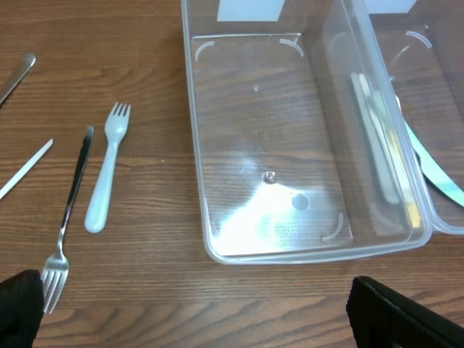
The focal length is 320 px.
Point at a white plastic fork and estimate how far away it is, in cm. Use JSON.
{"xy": [117, 121], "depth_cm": 36.5}
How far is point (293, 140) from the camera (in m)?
0.378
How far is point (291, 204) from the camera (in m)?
0.351
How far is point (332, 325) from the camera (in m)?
0.310
